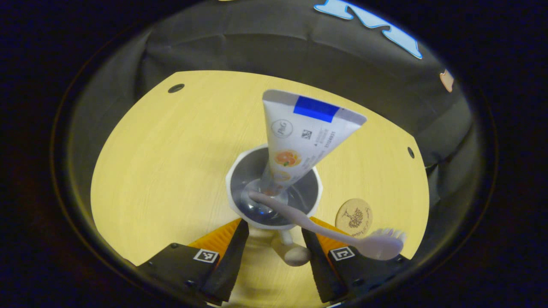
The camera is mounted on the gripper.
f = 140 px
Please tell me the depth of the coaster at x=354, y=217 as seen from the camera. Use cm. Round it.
about 20 cm

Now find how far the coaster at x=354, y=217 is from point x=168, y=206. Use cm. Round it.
about 33 cm

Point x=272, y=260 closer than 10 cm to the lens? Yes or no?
no

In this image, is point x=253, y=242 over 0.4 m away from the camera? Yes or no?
no

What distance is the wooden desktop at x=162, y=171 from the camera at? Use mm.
about 183 mm

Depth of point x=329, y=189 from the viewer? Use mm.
about 226 mm

